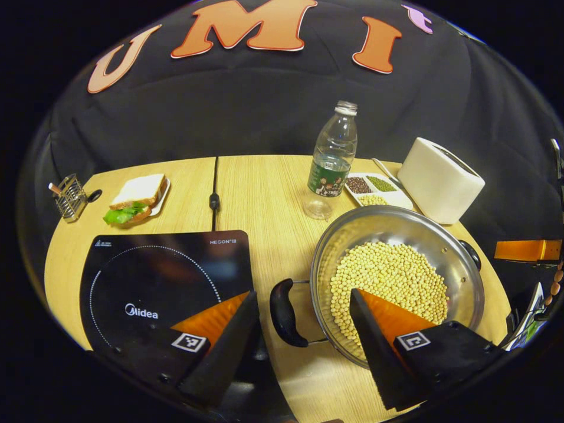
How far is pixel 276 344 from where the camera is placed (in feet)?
0.568

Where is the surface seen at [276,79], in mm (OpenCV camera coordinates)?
(-23, -409, 395)

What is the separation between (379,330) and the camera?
7.5cm

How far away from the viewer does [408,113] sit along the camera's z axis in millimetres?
431

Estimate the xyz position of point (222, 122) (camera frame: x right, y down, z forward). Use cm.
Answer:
(-18.3, -29.8, 48.4)

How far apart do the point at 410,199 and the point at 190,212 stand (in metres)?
0.513

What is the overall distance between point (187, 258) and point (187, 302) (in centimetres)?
6.4

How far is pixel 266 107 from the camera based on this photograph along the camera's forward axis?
464mm

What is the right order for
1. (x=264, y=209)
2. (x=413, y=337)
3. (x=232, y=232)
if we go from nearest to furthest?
(x=413, y=337) → (x=232, y=232) → (x=264, y=209)

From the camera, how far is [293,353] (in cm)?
16.3

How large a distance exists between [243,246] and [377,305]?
16.8cm

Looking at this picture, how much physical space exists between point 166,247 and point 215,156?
0.454 metres

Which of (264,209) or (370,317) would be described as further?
(264,209)

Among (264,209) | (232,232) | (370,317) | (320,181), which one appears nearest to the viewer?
(370,317)

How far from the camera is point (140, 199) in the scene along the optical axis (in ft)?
0.953

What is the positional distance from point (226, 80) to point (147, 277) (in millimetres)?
534

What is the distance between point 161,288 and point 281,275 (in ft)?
0.530

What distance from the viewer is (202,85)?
0.374 meters

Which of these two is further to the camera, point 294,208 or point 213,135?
point 213,135

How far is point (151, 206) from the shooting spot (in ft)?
1.012

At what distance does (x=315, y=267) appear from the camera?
0.583 ft

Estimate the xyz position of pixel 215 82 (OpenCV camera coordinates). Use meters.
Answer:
(-0.191, -0.398, 0.376)

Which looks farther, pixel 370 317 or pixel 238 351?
pixel 370 317
